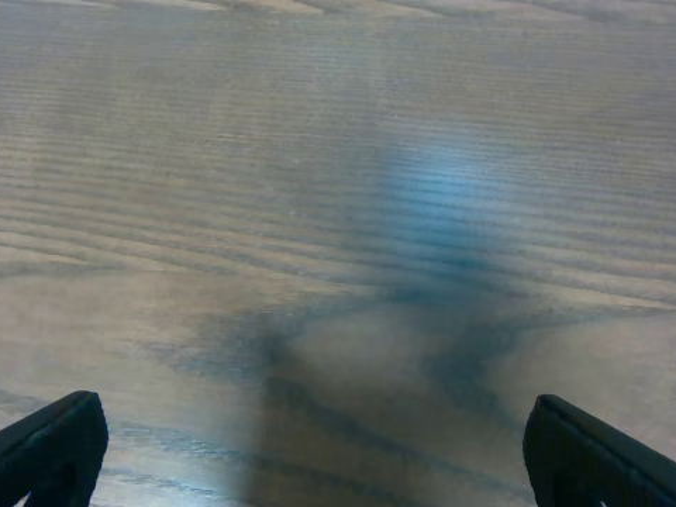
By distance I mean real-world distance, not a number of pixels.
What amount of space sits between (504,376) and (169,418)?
13.9 centimetres

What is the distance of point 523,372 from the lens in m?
0.19

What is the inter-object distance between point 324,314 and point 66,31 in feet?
0.82

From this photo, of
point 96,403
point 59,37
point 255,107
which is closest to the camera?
point 96,403

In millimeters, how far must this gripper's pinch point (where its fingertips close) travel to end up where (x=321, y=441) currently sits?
96

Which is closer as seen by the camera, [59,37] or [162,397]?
[162,397]

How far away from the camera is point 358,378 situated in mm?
192

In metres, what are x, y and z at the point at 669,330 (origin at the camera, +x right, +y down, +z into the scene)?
(0.140, 0.033, 0.200)

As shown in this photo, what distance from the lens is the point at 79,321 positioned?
0.20 metres

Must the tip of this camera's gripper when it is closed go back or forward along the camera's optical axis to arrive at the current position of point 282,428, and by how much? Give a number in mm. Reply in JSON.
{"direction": "forward", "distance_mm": 88}

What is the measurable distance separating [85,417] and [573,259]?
0.670ft

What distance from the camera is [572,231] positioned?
0.22 meters

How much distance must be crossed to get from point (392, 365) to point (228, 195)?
115 mm

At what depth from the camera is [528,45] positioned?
0.27 m

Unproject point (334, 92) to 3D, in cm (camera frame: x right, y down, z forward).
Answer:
(-0.2, -9.0, 25.6)

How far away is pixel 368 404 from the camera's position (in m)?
0.19

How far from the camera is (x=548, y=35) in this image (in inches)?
10.75

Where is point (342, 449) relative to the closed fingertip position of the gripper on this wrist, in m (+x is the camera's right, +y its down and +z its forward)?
(0.008, 0.044, 0.085)

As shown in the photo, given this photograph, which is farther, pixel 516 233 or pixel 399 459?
pixel 516 233

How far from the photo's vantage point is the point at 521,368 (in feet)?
0.64

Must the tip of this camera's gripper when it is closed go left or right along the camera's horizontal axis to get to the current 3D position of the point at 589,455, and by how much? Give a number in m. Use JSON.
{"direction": "right", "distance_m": 0.047}

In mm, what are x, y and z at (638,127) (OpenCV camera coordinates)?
(156, -66, 245)

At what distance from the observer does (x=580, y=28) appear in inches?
10.85

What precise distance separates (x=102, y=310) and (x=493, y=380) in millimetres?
175

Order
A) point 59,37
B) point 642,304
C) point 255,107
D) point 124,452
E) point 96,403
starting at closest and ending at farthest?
point 96,403, point 124,452, point 642,304, point 255,107, point 59,37

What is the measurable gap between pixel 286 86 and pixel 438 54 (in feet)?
0.30
